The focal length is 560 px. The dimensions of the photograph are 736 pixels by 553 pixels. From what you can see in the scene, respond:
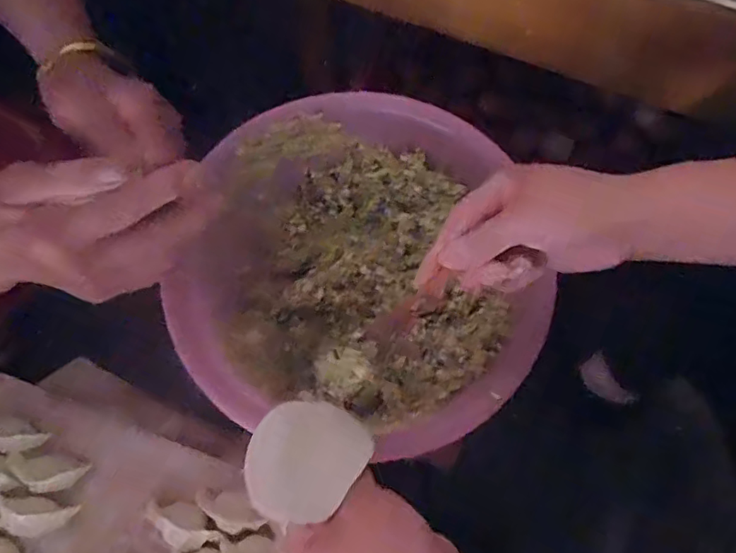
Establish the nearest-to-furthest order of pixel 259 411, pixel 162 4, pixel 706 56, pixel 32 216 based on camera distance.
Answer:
1. pixel 32 216
2. pixel 259 411
3. pixel 706 56
4. pixel 162 4

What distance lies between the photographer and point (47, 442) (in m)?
0.438

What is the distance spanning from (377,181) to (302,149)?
7.4cm

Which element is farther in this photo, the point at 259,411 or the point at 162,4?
the point at 162,4

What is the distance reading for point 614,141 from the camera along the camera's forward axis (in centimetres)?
74.9

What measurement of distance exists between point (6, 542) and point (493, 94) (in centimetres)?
70.3

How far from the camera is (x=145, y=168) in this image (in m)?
0.329

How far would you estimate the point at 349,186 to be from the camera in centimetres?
53.0

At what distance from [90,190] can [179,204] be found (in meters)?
0.050

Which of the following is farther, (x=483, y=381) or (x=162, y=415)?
(x=162, y=415)

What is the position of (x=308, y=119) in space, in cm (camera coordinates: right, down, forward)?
(-5.0, -13.2, 47.6)

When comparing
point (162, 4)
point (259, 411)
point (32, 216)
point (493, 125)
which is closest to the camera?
point (32, 216)

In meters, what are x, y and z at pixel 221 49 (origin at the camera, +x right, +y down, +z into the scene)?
(-0.182, -0.282, 0.700)

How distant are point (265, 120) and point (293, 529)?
318mm

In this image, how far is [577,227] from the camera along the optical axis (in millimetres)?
333

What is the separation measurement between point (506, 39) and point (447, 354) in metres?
0.298

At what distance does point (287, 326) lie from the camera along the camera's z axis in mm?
509

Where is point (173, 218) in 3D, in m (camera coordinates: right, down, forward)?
(-0.120, -0.036, 0.349)

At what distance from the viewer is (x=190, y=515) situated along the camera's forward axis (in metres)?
0.404

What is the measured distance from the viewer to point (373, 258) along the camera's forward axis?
1.646 ft

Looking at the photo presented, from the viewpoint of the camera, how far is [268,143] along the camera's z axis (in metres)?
0.479

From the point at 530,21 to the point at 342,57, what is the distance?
1.023 feet

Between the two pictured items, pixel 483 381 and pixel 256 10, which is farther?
pixel 256 10
